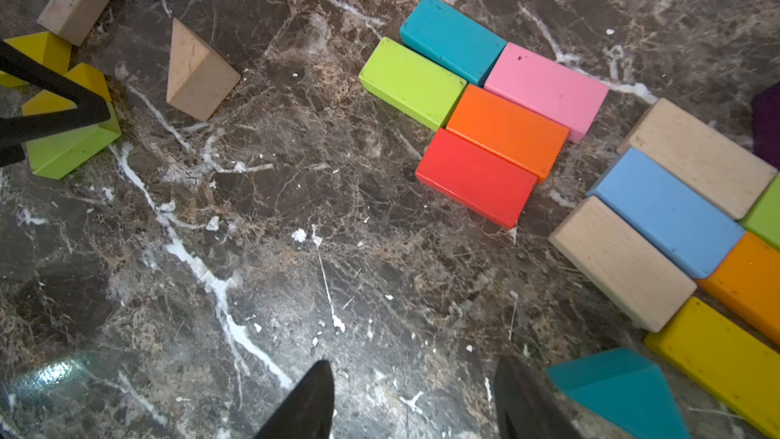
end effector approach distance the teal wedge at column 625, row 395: 14 millimetres
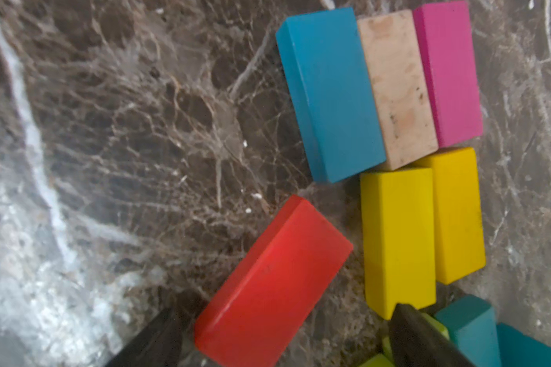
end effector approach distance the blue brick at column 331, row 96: 40 millimetres
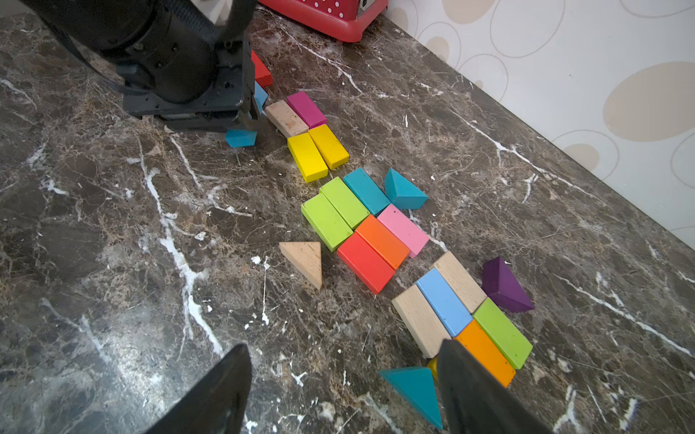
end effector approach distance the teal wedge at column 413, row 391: 58 millimetres
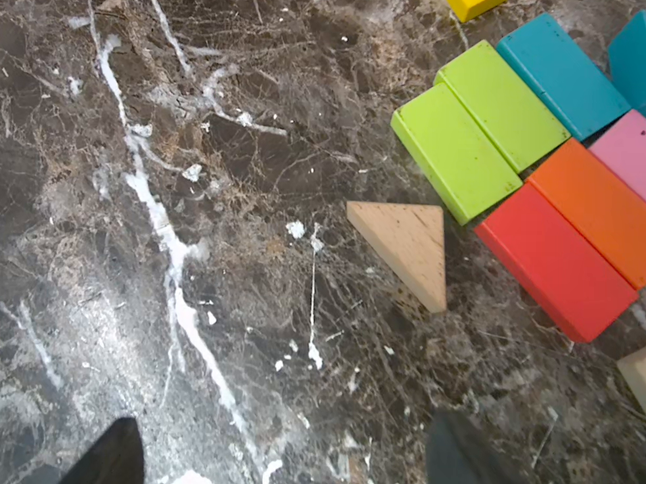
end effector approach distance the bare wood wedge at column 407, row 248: 92 millimetres
